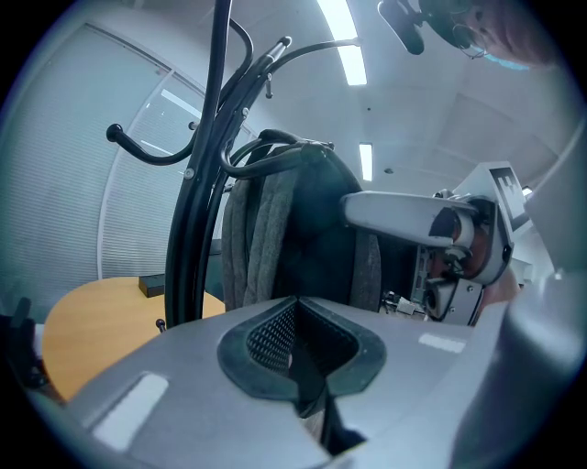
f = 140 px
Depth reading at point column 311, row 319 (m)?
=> 0.086 m
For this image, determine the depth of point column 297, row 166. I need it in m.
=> 0.115 m
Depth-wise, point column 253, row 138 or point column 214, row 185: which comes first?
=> point column 214, row 185
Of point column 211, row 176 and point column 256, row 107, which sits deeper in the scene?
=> point column 256, row 107
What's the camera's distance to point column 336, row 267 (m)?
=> 0.125 m
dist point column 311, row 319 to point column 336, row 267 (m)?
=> 0.055 m
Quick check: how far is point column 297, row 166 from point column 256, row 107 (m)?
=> 1.907 m
